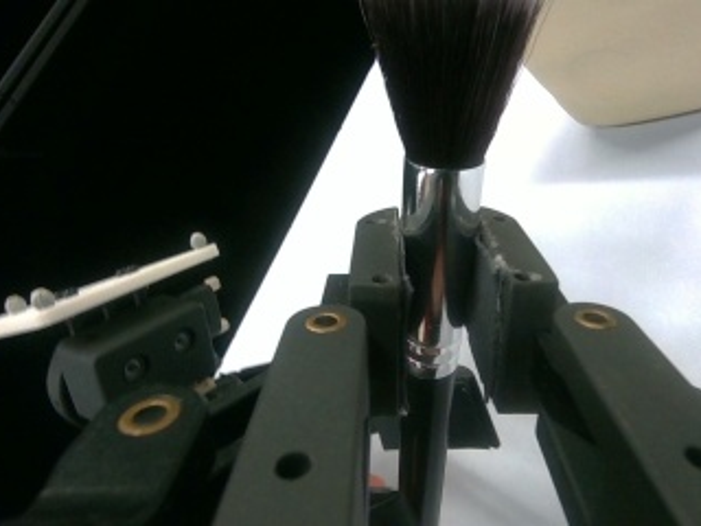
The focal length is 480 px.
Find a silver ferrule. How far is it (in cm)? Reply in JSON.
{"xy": [441, 191], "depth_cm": 8.4}
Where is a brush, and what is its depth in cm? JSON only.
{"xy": [447, 42], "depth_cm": 6.9}
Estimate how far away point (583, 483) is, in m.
0.063
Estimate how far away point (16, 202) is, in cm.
82.6
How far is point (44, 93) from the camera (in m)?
0.817
